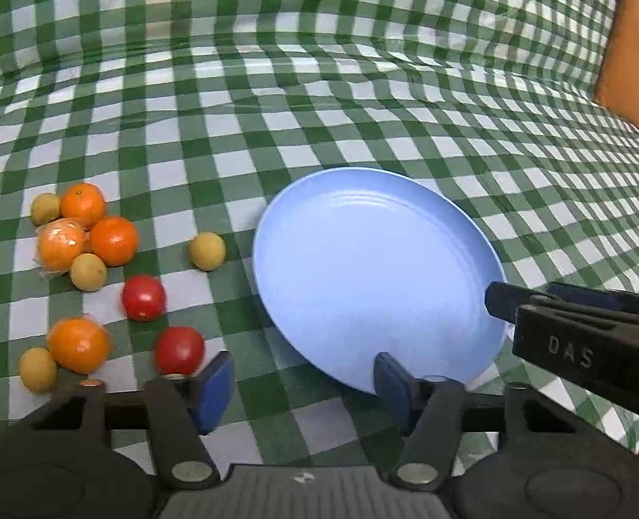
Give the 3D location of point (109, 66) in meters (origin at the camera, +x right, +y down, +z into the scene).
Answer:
(-0.264, -0.248, 0.391)

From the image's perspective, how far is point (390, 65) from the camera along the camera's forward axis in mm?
496

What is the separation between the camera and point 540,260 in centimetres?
34.8

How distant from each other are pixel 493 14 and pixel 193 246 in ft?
2.180

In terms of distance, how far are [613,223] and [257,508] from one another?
601 mm

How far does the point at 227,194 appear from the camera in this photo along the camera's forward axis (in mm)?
310

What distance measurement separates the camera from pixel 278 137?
0.363m

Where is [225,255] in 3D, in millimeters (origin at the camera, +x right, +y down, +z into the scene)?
(-69, -3, 278)

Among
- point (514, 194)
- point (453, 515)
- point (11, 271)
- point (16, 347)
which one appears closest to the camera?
point (453, 515)

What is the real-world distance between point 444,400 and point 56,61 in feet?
1.826

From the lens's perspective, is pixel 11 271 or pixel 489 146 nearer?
pixel 11 271

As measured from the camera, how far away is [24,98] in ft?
1.107

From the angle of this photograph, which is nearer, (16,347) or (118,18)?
(16,347)

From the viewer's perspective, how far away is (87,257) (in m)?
0.231

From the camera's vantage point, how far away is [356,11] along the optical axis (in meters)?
0.493

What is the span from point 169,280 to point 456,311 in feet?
0.707

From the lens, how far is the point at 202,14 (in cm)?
41.7

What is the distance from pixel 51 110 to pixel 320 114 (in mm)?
311

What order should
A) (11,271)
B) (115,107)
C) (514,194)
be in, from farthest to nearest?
(514,194), (115,107), (11,271)

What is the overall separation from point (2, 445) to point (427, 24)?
698mm

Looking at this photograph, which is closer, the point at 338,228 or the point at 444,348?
the point at 444,348

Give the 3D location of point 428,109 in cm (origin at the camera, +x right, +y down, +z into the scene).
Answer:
(14.1, -19.4, 45.7)

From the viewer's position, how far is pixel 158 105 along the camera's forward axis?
1.190 ft
